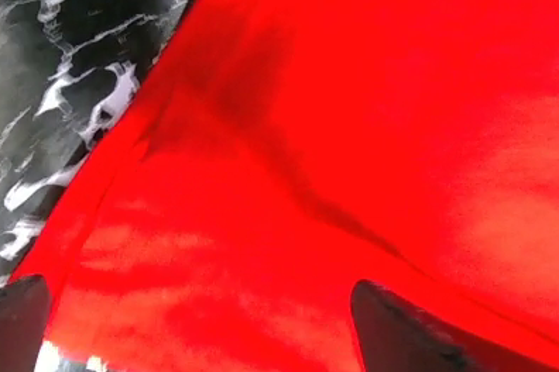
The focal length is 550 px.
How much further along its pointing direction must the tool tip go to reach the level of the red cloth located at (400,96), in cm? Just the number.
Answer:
5.7
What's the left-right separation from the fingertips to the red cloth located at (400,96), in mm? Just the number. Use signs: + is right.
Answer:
+61
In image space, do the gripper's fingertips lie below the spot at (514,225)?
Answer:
yes
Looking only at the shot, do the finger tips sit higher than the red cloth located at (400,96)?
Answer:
no
